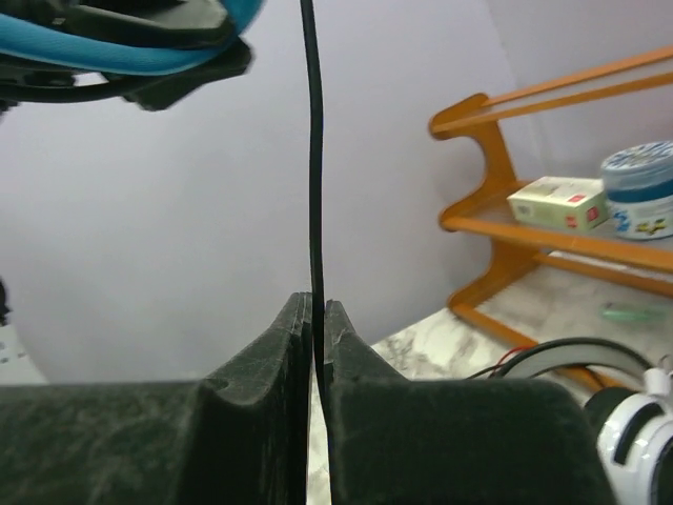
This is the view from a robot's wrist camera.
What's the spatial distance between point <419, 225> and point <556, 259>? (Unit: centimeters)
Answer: ~23.1 cm
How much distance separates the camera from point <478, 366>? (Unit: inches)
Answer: ~21.7 in
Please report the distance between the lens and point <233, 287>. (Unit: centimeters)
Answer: ~71.7 cm
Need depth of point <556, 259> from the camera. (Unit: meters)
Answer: ~0.667 m
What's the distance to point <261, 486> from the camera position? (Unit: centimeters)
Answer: ~6.1 cm
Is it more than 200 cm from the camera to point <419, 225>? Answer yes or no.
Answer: No
